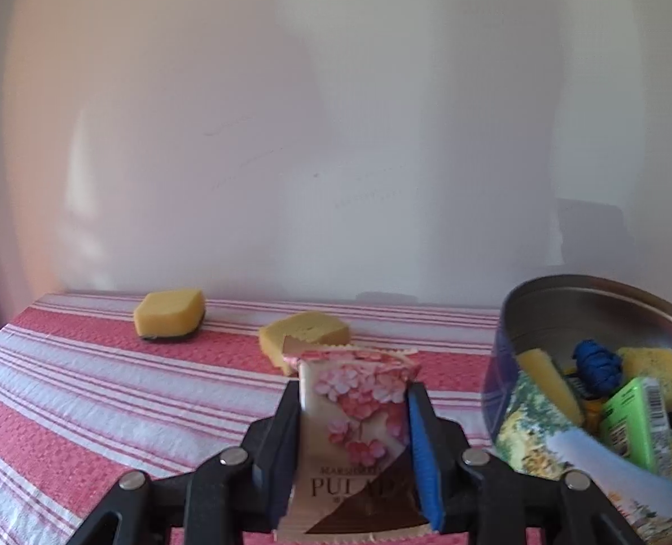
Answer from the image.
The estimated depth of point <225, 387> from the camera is 25.2 centimeters.
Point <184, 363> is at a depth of 27.7 centimeters.
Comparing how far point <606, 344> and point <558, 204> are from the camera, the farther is point <558, 204>.
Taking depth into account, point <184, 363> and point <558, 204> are 40.4 centimeters apart.
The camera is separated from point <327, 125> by 32.1 centimeters.
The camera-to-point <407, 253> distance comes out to 36.1 centimeters.
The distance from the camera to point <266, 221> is 36.7 centimeters.
